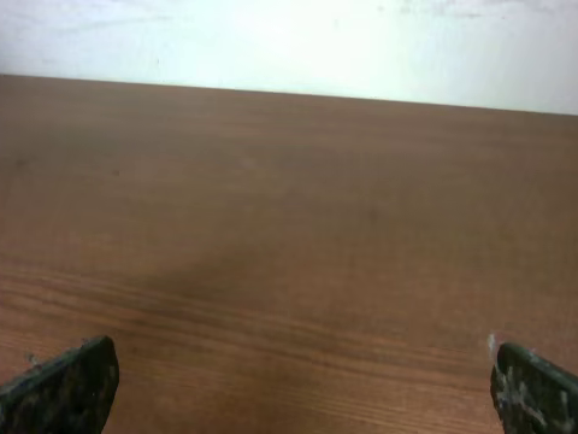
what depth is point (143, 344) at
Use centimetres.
Close to 25.4 centimetres.

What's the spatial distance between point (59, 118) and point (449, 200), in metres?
Estimated: 0.498 metres.

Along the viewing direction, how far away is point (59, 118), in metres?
Its depth is about 0.528 metres.

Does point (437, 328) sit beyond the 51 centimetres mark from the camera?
no

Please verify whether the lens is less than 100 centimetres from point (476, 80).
yes

